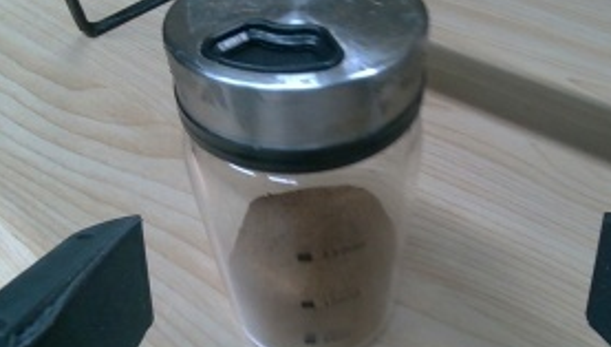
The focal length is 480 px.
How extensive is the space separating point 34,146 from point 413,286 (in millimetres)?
170

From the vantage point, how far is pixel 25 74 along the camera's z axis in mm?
252

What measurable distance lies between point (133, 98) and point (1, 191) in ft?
0.230

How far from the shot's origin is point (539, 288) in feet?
0.501

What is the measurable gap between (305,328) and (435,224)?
0.072 m

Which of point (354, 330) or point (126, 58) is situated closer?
point (354, 330)

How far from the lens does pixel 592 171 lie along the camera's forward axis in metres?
0.186

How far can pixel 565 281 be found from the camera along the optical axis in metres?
0.154

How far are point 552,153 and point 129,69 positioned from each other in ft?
0.671

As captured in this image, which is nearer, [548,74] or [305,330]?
[305,330]

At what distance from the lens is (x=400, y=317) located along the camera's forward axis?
0.148 m

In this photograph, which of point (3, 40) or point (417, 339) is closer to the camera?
point (417, 339)

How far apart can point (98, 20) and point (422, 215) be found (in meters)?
0.224

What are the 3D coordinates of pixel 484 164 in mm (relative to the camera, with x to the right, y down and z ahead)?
(72, -3, 192)

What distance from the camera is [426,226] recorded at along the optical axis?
6.77 inches

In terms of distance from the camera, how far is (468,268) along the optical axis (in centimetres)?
15.9

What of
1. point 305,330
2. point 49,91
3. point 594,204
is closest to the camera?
point 305,330

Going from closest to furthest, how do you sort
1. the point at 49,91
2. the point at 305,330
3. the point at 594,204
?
the point at 305,330 < the point at 594,204 < the point at 49,91

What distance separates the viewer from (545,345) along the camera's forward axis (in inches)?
5.47

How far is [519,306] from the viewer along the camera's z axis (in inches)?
5.85

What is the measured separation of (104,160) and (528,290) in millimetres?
170

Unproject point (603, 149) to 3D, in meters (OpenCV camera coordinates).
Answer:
(0.124, -0.010, 0.195)

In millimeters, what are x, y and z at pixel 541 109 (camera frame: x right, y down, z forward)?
(107, -29, 215)
